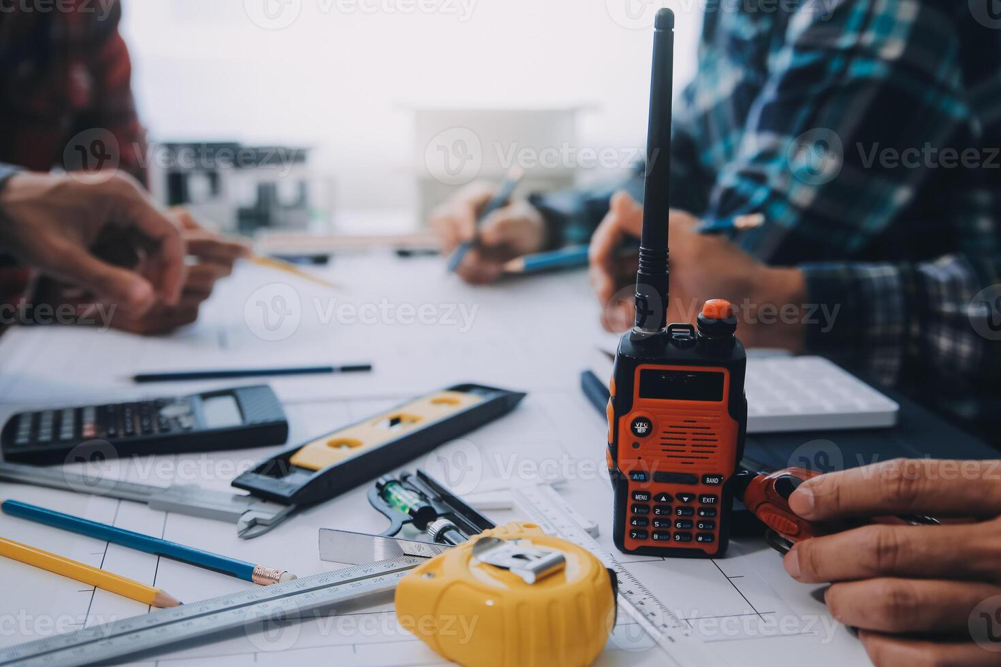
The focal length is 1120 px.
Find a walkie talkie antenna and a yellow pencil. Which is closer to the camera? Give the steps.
Walkie talkie antenna: pixel (658, 188), depth: about 56.4 cm
Yellow pencil: pixel (289, 269), depth: about 101.6 cm
Depths: 56.4 < 101.6
Answer: walkie talkie antenna
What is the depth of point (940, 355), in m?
0.880
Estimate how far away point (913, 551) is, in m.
0.535
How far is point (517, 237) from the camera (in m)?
1.145
